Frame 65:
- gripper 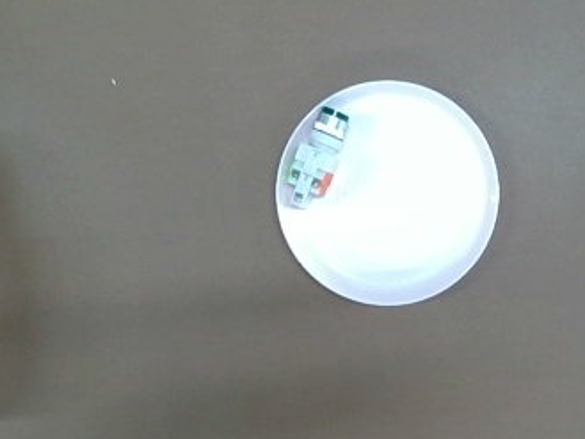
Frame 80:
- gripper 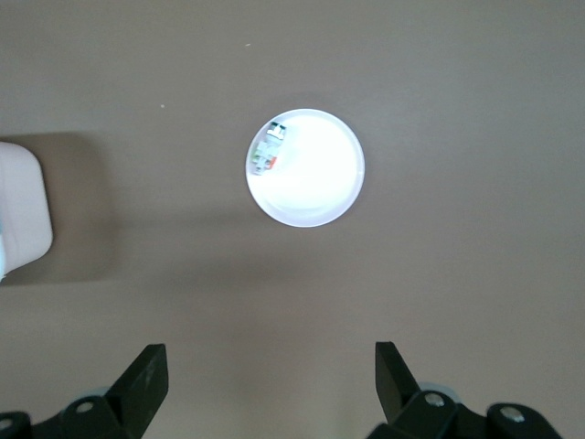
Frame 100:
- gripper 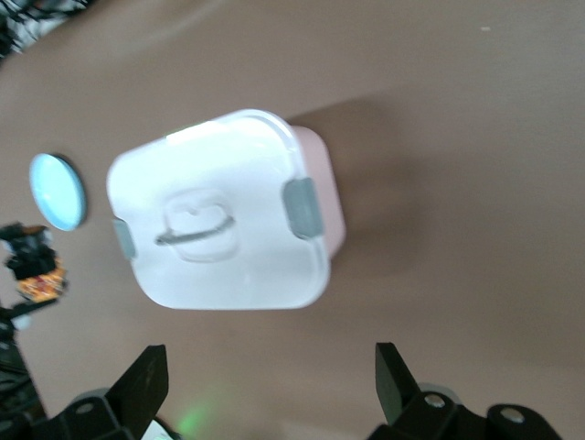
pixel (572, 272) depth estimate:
410 mm
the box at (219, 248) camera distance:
463 mm
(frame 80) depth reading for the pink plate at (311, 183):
572 mm
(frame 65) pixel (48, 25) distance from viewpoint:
631 mm
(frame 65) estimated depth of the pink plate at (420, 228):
575 mm
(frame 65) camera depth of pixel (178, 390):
625 mm
